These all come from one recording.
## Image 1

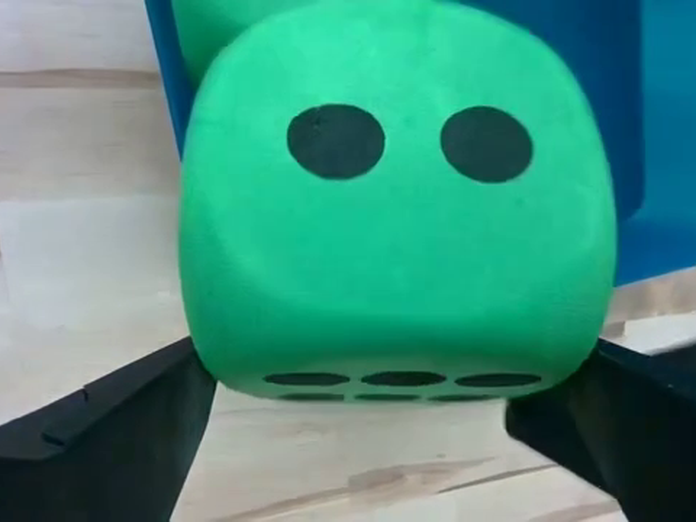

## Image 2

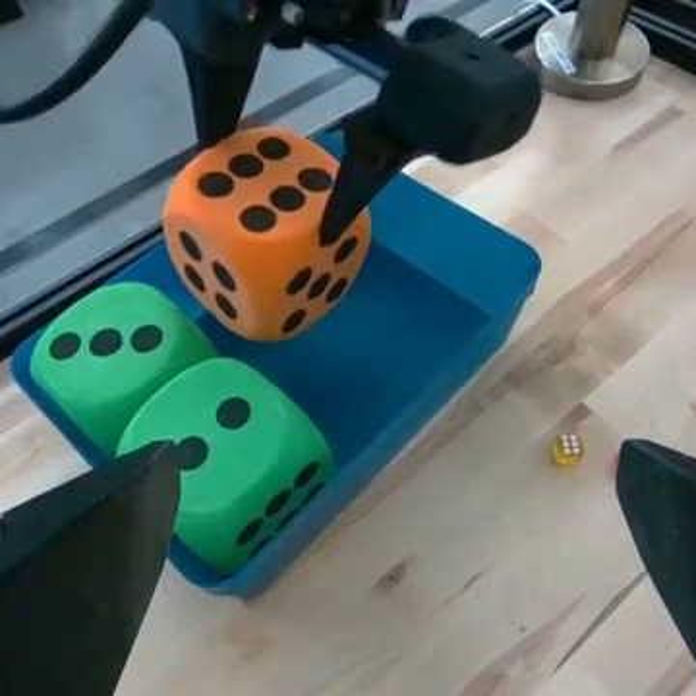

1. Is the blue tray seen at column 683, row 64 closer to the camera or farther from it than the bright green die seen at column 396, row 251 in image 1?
Farther.
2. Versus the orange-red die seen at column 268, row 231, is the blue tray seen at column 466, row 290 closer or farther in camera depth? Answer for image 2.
Farther.
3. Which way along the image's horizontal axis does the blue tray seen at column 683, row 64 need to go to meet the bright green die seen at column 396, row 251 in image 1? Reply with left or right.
Left.
